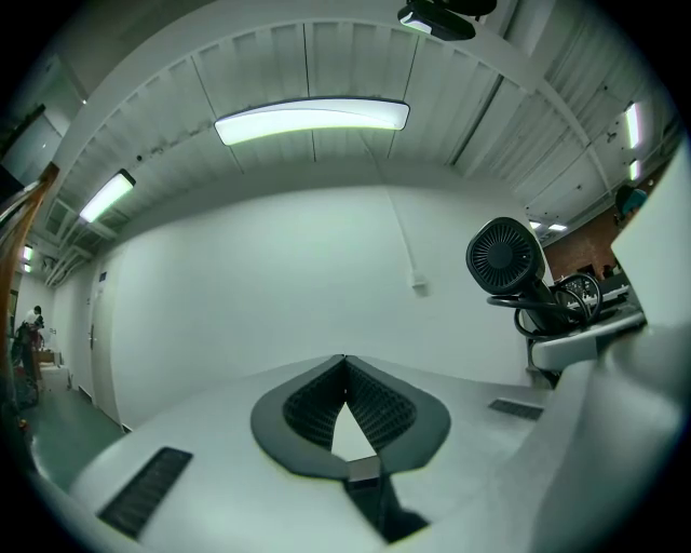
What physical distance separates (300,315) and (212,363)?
0.681 meters

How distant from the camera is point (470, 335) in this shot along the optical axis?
3.059 feet

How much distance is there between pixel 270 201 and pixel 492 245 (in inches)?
56.21

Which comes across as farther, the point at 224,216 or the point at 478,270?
the point at 224,216

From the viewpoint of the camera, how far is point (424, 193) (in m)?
1.315

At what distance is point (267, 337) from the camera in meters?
0.877

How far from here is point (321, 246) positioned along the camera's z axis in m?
1.080

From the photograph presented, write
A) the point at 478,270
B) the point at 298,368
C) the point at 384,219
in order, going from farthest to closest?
the point at 384,219, the point at 298,368, the point at 478,270

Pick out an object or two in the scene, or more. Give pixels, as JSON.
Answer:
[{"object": "dryer", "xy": [505, 256]}]

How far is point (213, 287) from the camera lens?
94.8 centimetres

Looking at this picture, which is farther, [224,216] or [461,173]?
[461,173]

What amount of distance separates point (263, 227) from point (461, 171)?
222.8cm

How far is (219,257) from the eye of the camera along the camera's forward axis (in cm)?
102.0

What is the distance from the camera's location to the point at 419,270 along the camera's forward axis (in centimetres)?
106.5

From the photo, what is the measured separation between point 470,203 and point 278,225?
1818 millimetres

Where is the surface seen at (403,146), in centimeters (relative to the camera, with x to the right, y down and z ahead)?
(58.4, -130.7, 133.5)

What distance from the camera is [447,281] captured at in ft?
3.454

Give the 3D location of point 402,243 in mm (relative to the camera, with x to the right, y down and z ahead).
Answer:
(409, -234, 1123)
